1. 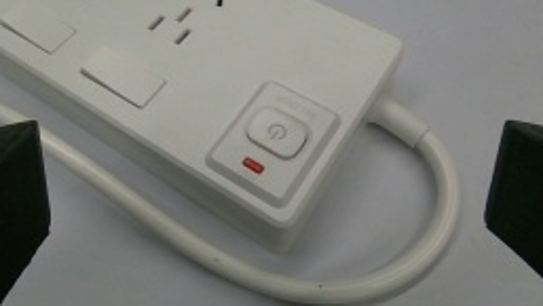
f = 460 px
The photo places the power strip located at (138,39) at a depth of 164 mm.
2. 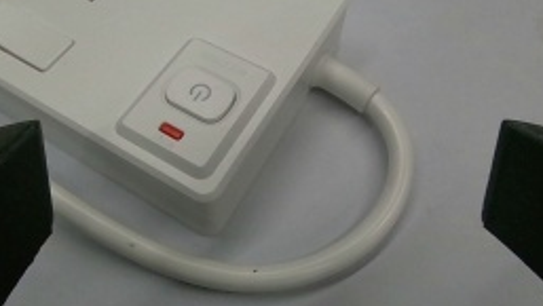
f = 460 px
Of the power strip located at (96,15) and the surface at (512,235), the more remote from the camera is the power strip located at (96,15).
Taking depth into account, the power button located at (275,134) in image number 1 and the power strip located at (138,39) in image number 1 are 65 mm apart.
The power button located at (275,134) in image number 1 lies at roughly 144 mm from the camera.
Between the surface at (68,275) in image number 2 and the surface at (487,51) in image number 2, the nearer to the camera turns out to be the surface at (68,275) in image number 2.
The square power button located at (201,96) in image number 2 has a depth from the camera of 121 mm.
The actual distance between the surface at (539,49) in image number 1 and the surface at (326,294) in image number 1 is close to 140 mm.
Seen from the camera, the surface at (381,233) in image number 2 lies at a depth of 128 mm.
